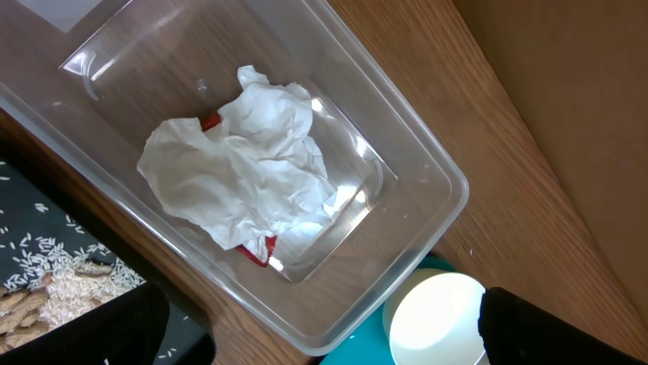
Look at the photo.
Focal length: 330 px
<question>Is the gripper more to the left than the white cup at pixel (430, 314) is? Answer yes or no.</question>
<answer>Yes</answer>
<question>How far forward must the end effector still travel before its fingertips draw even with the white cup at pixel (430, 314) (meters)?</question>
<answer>Around 0.166 m</answer>
